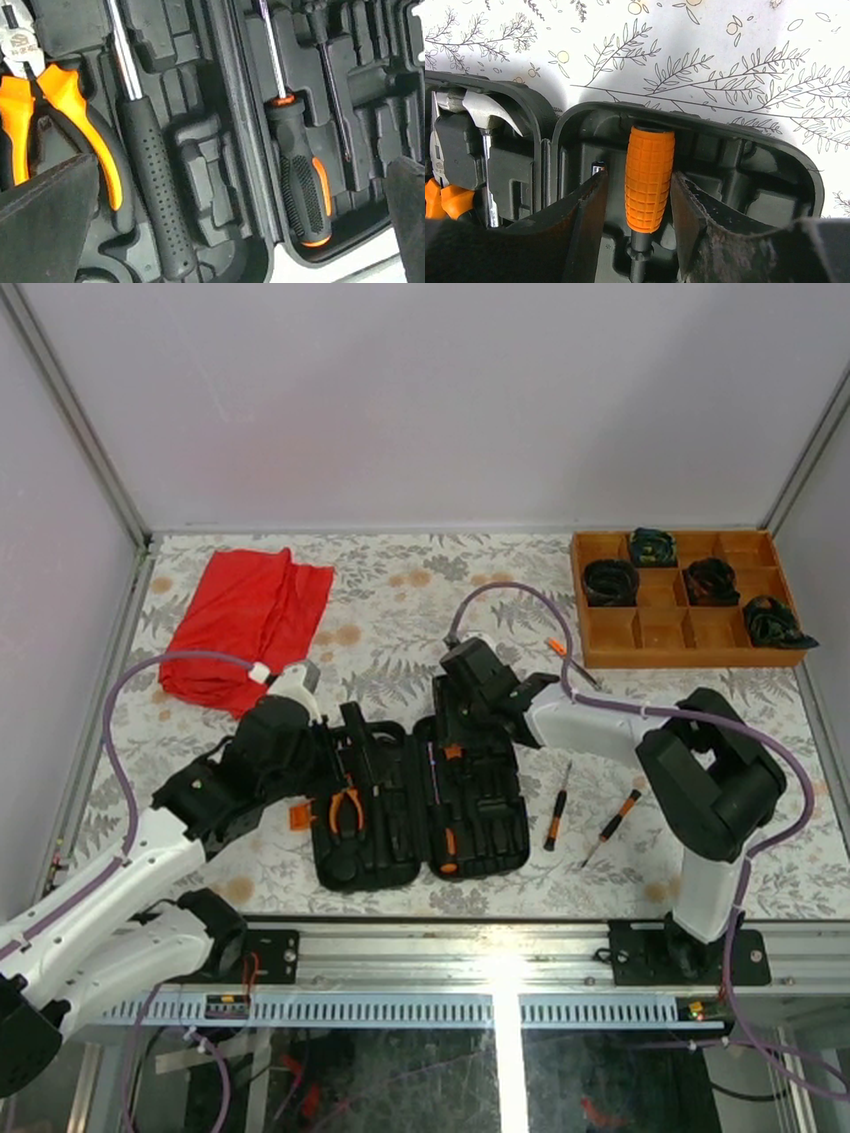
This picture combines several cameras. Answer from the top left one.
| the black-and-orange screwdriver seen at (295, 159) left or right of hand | right |
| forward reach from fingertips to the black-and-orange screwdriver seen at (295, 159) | 79 millimetres |
